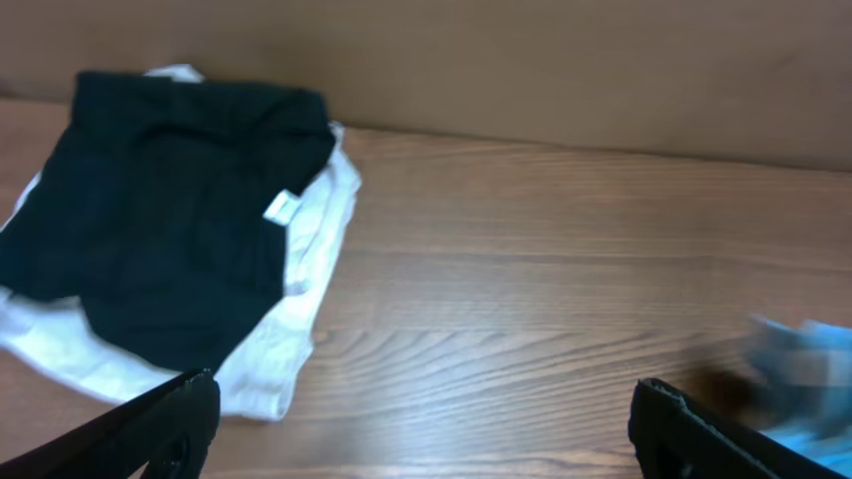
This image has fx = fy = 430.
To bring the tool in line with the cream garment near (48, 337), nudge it left.
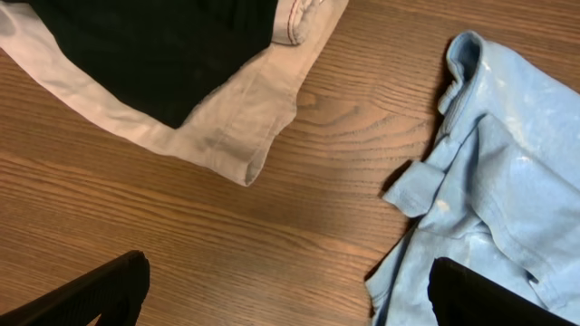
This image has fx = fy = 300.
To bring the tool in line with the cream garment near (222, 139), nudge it left.
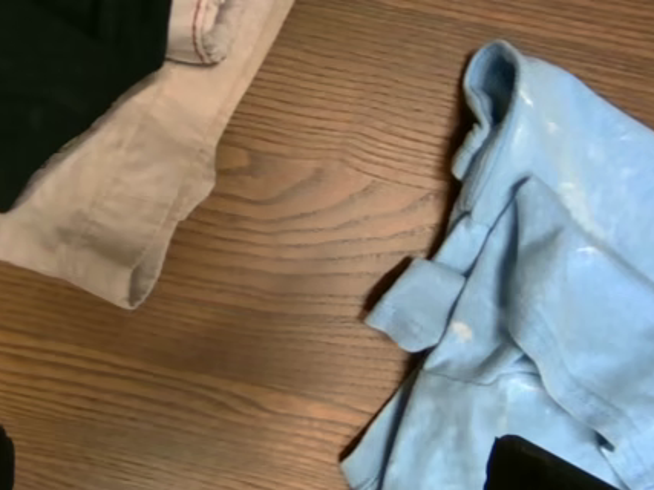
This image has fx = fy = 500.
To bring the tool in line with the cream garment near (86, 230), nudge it left.
